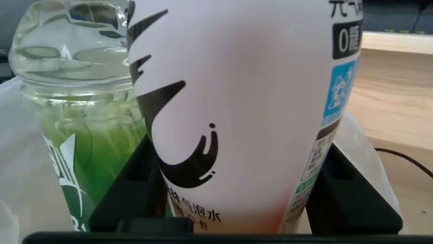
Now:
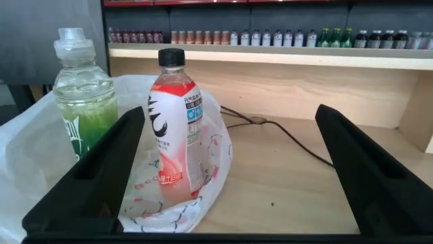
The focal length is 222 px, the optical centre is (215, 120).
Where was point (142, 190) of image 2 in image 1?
out of view
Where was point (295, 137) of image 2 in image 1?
out of view
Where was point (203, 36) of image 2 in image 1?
hidden
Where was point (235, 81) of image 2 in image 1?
hidden
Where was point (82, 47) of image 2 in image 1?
out of view
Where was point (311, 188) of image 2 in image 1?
out of view
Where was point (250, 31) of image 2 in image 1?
hidden
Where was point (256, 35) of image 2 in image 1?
hidden
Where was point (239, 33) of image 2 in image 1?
hidden
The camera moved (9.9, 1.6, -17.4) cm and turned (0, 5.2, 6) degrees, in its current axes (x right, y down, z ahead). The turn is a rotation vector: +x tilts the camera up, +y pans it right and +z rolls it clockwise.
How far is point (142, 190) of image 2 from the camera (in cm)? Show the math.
In image 1: out of view, so can't triangulate
Estimated depth ≈ 32.4 cm
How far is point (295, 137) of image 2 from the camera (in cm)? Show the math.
In image 1: out of view, so can't triangulate
Estimated depth ≈ 45.8 cm
